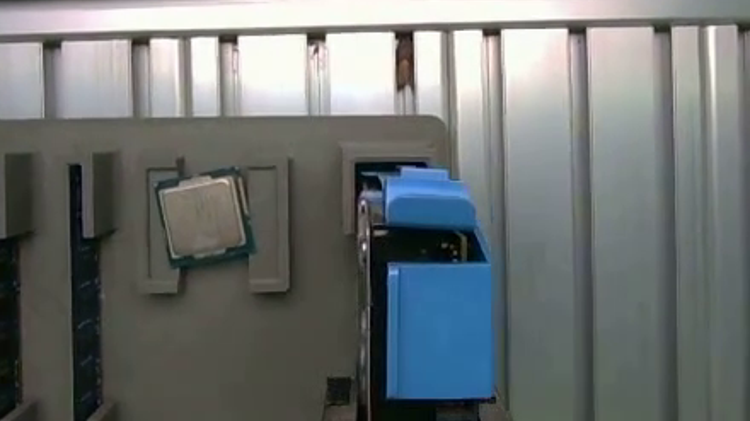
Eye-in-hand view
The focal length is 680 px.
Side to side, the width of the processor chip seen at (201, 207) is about 36 mm.
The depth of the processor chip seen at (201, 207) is 282 mm.
